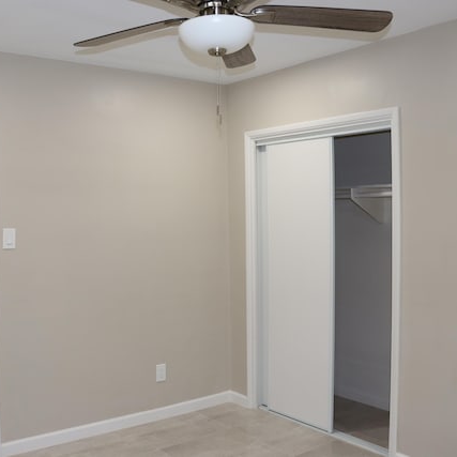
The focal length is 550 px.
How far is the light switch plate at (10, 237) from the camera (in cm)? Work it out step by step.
Edges: (9, 227), (9, 249)
Physical size ≈ 13.4 cm
Size in the image = 249 - 227 = 22 px
Distance = focal length · physical size / size in the image = 550 · 13.4 / 22 = 335.0 cm
